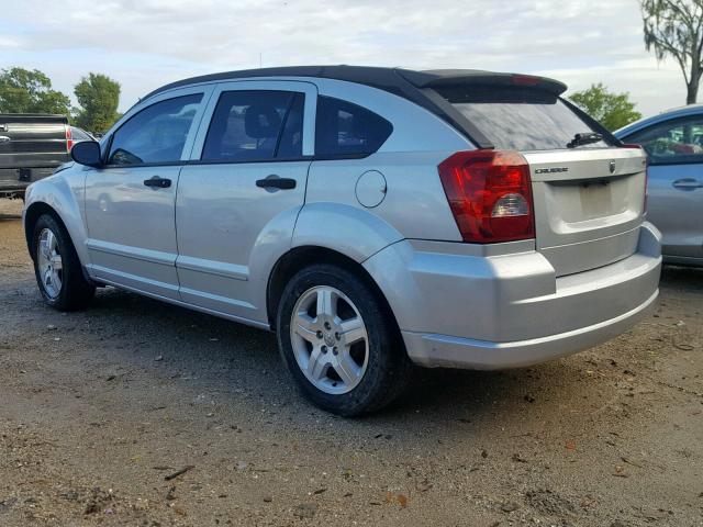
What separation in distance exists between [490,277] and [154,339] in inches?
115

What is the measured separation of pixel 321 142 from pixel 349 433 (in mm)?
1476

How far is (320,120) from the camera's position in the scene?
388cm

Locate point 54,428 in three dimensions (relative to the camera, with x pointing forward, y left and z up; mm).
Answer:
(3629, 1456, -810)

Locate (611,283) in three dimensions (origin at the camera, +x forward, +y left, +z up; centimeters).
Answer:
(355, -125, -10)

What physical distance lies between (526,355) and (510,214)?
2.02ft

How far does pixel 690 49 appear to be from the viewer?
130ft

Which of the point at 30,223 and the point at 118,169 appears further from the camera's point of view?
the point at 30,223

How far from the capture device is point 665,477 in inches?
123

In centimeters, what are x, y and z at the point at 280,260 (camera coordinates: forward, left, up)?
(392, 37, 1)

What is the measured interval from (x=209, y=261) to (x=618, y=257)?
2295 mm

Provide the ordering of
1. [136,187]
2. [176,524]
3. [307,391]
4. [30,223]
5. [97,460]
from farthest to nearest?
[30,223] → [136,187] → [307,391] → [97,460] → [176,524]

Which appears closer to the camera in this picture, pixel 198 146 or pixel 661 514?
pixel 661 514

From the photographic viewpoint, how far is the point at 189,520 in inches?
110

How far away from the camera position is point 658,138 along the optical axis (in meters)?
6.66

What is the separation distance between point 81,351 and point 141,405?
1.19 meters

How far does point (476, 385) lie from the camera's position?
4.20 meters

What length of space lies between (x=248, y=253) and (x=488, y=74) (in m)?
1.59

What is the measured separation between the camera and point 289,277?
4027mm

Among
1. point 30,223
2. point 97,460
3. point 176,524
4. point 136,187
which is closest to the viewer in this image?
point 176,524

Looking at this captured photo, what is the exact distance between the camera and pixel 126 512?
112 inches

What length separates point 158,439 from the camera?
350cm
